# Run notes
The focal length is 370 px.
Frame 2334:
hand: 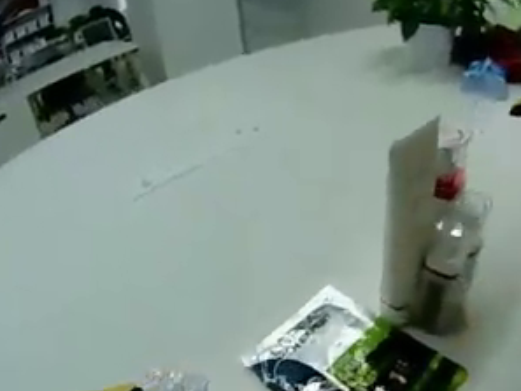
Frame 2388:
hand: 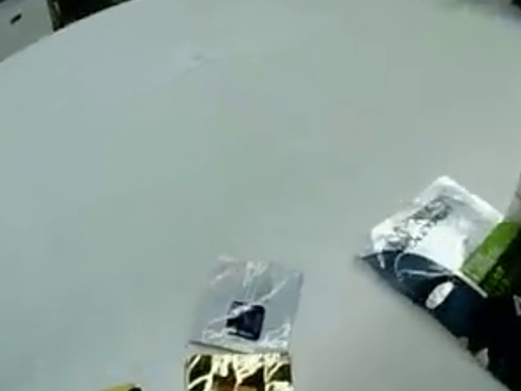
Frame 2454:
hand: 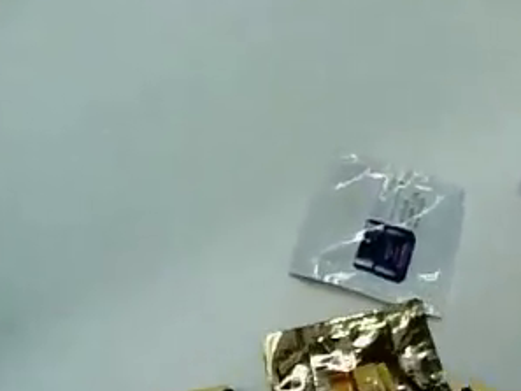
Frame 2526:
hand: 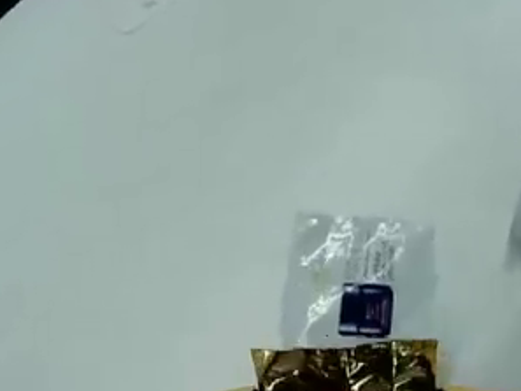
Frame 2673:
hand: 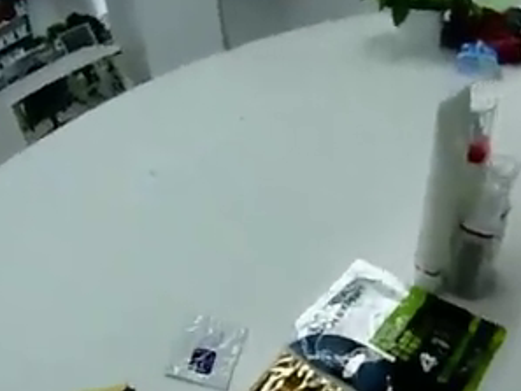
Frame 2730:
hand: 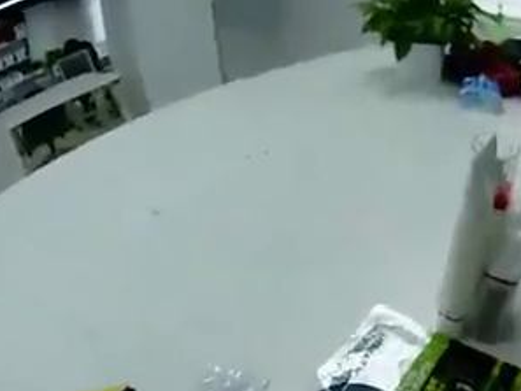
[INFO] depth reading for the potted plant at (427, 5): 86 cm
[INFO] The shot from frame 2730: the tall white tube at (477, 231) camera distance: 22 cm
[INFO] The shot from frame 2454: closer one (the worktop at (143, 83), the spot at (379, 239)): the spot at (379, 239)
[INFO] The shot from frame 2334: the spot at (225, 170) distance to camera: 58 cm
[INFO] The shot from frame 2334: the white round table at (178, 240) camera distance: 46 cm
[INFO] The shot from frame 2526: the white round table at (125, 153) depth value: 23 cm
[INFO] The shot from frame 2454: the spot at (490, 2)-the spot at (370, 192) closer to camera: the spot at (370, 192)
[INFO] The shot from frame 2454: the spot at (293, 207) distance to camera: 16 cm
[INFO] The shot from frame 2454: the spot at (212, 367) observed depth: 13 cm
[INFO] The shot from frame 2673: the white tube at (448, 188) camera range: 23 cm
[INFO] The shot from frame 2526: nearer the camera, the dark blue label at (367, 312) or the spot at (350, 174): the dark blue label at (367, 312)
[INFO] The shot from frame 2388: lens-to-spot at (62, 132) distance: 41 cm
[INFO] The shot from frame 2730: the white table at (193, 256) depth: 46 cm
